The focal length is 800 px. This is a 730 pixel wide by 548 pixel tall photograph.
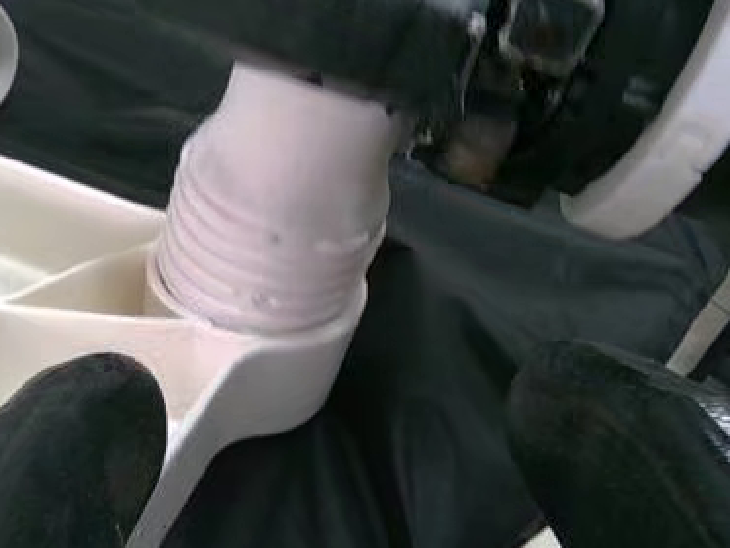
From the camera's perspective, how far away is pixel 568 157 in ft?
0.426

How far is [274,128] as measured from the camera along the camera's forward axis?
154 mm

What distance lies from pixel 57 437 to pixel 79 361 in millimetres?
22

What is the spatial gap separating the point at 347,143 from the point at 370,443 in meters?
0.104

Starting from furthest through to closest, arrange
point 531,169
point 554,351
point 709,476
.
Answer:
point 531,169 → point 554,351 → point 709,476

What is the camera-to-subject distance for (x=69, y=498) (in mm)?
66

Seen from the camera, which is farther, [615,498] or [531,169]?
[531,169]

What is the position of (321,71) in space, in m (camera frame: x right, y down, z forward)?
(-0.006, -0.029, 0.115)

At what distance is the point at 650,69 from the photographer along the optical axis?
0.395 ft

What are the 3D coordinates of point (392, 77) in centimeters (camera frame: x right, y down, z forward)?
(0.4, -2.8, 11.6)

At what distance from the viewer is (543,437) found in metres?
0.095

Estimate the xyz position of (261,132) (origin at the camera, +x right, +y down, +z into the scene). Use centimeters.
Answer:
(-2.0, -2.8, 15.6)

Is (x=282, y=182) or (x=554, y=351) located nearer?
(x=554, y=351)

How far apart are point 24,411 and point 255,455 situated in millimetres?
145

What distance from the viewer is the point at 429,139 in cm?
13.6

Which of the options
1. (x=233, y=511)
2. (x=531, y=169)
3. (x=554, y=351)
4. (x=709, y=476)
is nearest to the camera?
(x=709, y=476)

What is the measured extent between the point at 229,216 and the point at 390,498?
0.312 ft

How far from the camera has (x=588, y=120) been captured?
125 millimetres

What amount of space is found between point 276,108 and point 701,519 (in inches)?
4.29

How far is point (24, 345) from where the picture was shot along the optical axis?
150 mm

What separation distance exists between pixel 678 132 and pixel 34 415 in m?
0.097

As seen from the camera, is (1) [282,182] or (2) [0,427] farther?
(1) [282,182]

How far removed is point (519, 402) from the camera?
3.96 inches
